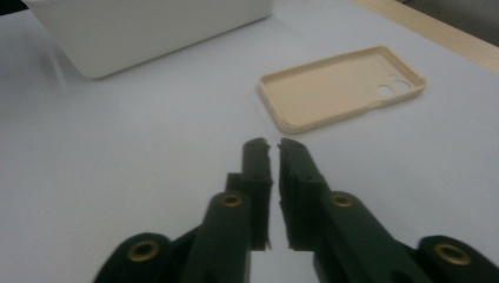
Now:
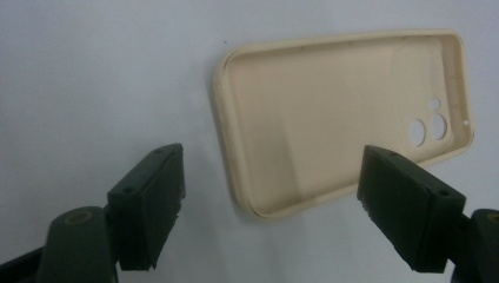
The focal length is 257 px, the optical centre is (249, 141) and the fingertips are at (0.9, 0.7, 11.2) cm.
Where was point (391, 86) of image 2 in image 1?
[356, 78]
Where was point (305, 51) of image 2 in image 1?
[299, 71]
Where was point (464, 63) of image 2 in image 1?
[396, 53]
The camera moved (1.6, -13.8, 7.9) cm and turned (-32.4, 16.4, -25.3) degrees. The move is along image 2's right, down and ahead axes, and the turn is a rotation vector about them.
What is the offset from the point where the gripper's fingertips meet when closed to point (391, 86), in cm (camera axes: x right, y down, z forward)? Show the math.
In image 1: (356, 78)
Lens distortion: small
Without the rotation = (356, 78) rotated by (32.4, -16.4, 25.3) degrees = (351, -46)
Disparity in y = -46 - 86 = -132 px
Pixels from centre = -46 - 141 = -187 px
Depth = (focal length * move down - pixels from centre * move ahead) / disparity = (257 * (-13.8) - (-187) * 7.9) / (-132) = (-3546.6 - (-1477.3)) / (-132) = -2069.3 / (-132) = 15.7 cm
Right of the camera = (x - centre x) * depth / focal length = (391 - 249) * 15.7 / 257 = 8.7 cm
Down from the camera = (y - centre y) * depth / focal length = (86 - 141) * 15.7 / 257 = -3.4 cm
Offset = (right, down, depth) - fingertips = (8.7, -3.4, 15.7) - (0.9, 0.7, 11.2) = (7.8, -4.1, 4.5) cm
Between the fingers? no
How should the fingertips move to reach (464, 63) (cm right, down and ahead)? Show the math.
In image 1: (396, 53)
Lens distortion: small
Without the rotation = (396, 53) rotated by (32.4, -16.4, 25.3) degrees = (402, -50)
Disparity in y = -50 - 63 = -113 px
Pixels from centre = -50 - 141 = -191 px
Depth = (focal length * move down - pixels from centre * move ahead) / disparity = (257 * (-13.8) - (-191) * 7.9) / (-113) = (-3546.6 - (-1508.9)) / (-113) = -2037.7 / (-113) = 18.0 cm
Right of the camera: about 15.2 cm
Down from the camera: about -5.6 cm
Offset = (right, down, depth) - fingertips = (15.2, -5.6, 18.0) - (0.9, 0.7, 11.2) = (14.3, -6.3, 6.8) cm
Between the fingers? no
